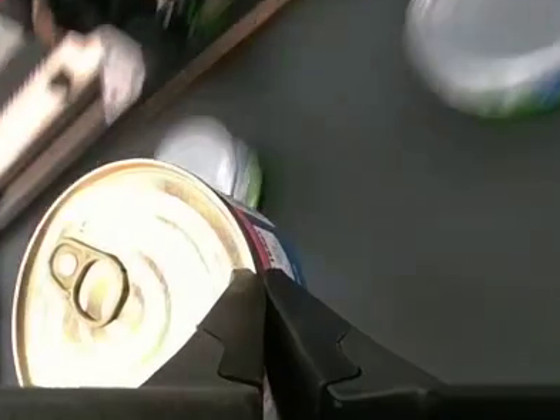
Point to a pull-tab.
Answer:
(111, 276)

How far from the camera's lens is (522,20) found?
0.209 meters

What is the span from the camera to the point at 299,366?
0.071 m

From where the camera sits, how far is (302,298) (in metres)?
0.090

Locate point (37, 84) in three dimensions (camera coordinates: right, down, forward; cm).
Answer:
(-29.5, -15.4, 52.9)

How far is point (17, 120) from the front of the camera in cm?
54.5

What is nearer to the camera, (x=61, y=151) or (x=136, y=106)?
(x=136, y=106)

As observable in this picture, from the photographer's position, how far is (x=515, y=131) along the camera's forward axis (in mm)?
232

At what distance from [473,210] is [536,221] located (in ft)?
0.084

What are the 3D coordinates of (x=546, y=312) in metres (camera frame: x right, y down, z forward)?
(0.110, 0.043, 0.209)

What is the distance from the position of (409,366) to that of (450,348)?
17.6 cm

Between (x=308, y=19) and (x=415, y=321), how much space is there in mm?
205

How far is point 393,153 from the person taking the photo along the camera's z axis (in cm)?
26.3

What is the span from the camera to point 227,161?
29.4 centimetres

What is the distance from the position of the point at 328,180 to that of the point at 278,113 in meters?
0.065

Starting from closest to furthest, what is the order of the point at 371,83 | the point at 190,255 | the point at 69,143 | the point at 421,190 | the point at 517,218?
the point at 190,255, the point at 517,218, the point at 421,190, the point at 371,83, the point at 69,143

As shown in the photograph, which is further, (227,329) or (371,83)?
(371,83)

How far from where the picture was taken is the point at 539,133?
22.7 centimetres
